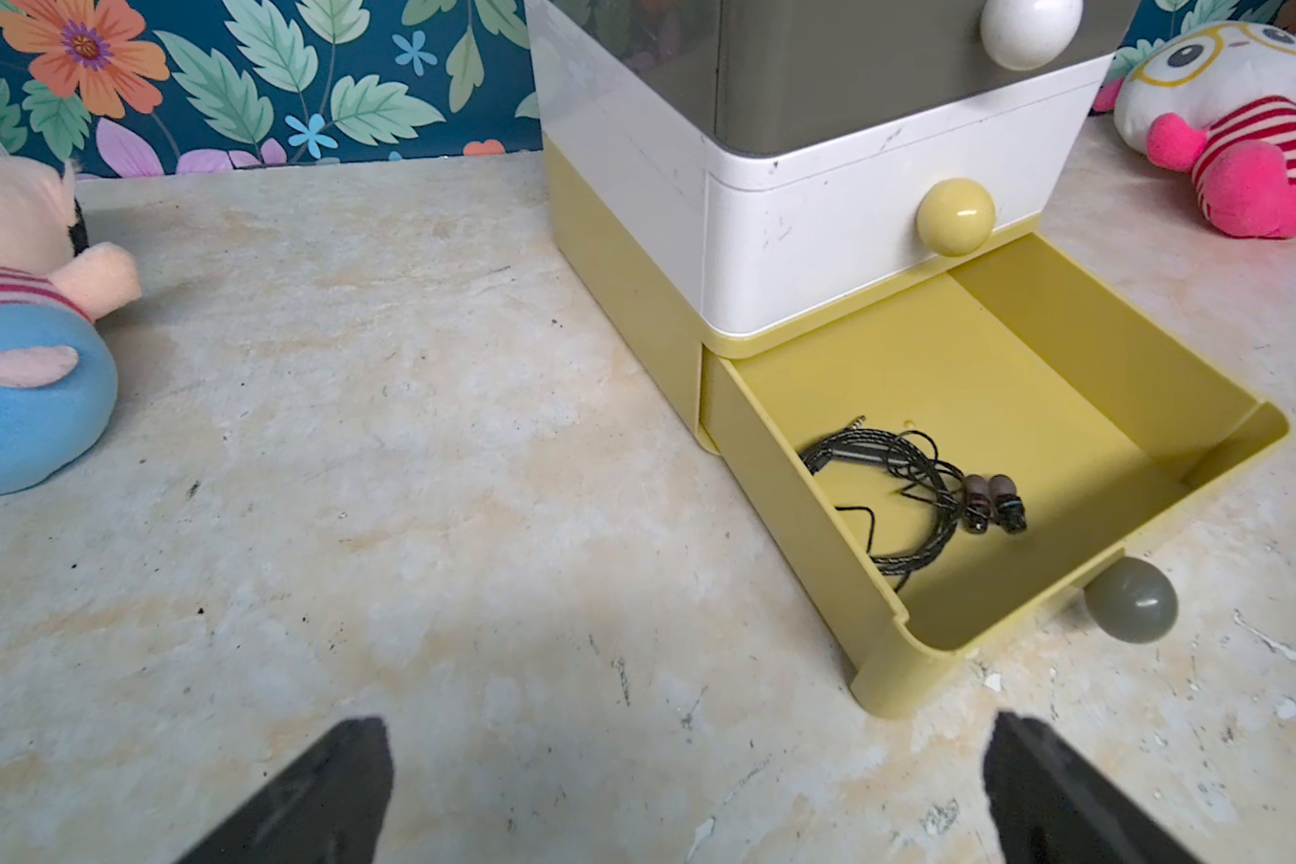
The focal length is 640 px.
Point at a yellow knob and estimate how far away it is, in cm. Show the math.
Pixel: (956, 218)
Edges: (930, 191), (982, 243)
Size in pixels = sqrt((982 - 930)^2 + (243 - 191)^2) = 74 px
Actual size: about 2.8 cm
Depth = focal length * actual size / size in pixels = 640 * 2.8 / 74 = 24.2 cm
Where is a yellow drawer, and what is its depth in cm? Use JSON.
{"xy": [1007, 356], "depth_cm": 35.1}
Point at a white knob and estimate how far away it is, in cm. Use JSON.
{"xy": [1032, 3], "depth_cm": 19.3}
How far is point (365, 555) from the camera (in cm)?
27.1
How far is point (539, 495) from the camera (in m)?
0.293
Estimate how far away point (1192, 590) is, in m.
0.275
